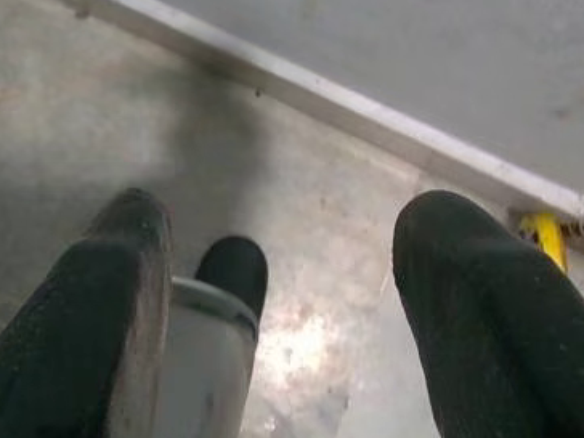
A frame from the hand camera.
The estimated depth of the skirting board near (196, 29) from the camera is 0.526 m.
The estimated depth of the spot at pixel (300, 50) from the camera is 0.486 m.
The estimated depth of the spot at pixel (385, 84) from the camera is 0.480 m.
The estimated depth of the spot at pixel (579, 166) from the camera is 0.458 m.
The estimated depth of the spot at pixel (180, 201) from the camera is 0.633 m.
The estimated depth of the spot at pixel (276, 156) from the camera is 0.615 m.
